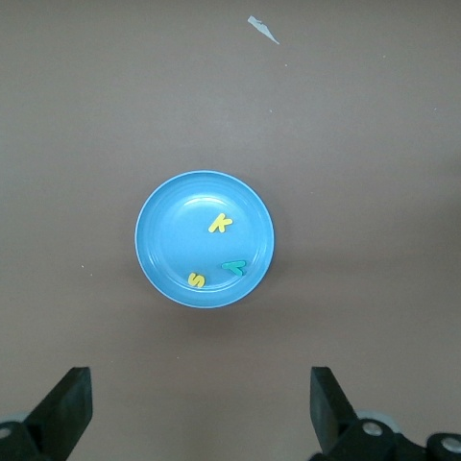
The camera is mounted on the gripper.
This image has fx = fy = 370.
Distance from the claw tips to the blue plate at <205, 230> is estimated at 15 inches.
